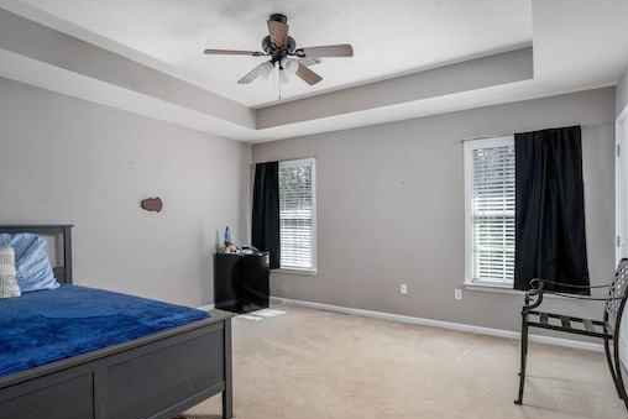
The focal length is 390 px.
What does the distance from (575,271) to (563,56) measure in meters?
1.92

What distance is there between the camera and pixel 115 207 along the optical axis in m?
4.02

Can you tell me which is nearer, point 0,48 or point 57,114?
point 0,48

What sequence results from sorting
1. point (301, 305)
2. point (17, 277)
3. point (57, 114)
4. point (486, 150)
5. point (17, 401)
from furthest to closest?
point (301, 305) → point (486, 150) → point (57, 114) → point (17, 277) → point (17, 401)

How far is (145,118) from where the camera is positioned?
435cm

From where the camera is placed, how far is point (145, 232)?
428cm

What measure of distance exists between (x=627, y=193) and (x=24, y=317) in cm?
432

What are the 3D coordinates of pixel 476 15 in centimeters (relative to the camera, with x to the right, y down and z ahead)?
(115, -138, 292)

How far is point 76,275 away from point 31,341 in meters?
2.24

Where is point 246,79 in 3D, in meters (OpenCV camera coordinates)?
(-0.56, -1.06, 3.25)

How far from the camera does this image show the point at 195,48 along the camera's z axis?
336 cm

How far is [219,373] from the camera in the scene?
2.29 meters

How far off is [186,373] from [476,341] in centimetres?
294

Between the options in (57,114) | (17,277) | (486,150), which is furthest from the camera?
(486,150)

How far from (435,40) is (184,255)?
3.55m

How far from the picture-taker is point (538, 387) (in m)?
2.83

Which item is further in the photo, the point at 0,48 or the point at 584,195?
the point at 584,195

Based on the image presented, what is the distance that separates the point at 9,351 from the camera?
1.53 meters

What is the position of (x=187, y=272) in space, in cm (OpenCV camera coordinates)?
(-158, 79, 477)

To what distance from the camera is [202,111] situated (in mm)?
4329

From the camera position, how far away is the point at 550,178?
12.6 feet

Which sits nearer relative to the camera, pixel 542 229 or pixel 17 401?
pixel 17 401

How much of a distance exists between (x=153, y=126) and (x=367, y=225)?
9.17 ft
